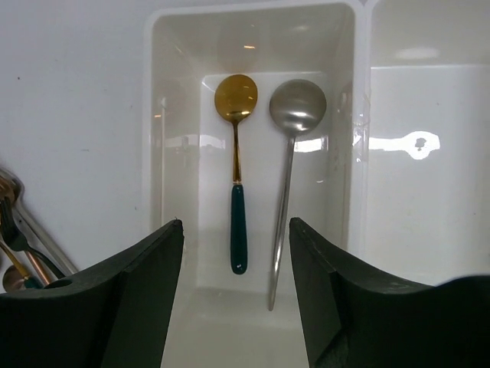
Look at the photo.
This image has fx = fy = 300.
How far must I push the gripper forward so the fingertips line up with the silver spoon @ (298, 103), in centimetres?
14.2 centimeters.
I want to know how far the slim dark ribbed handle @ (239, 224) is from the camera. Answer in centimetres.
27.9 centimeters.
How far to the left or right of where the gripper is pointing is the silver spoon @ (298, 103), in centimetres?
5.1 centimeters to the right.
